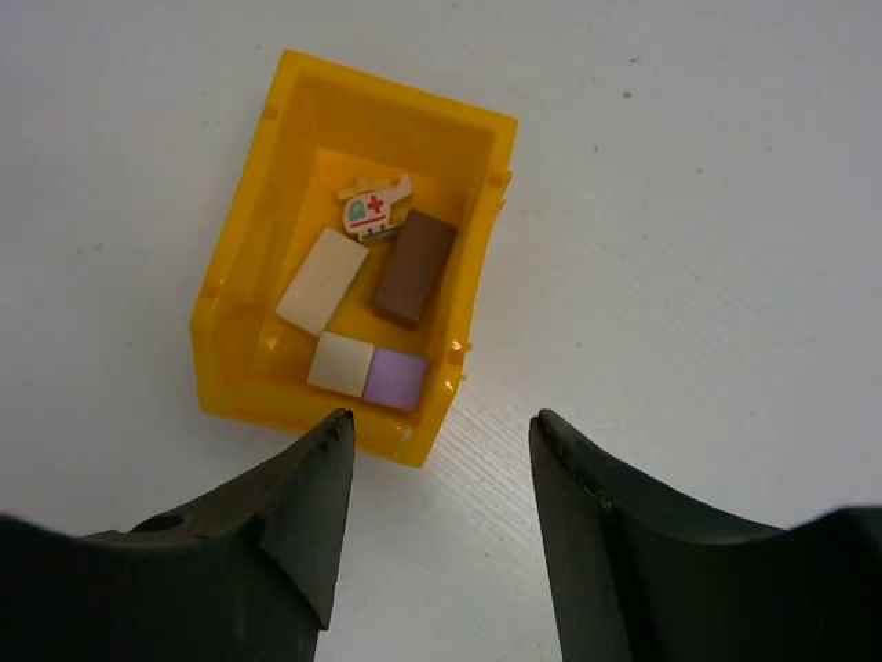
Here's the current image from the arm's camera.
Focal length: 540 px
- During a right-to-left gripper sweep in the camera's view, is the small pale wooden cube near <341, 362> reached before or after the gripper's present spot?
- After.
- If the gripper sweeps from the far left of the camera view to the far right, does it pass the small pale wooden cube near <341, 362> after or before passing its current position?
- Before.
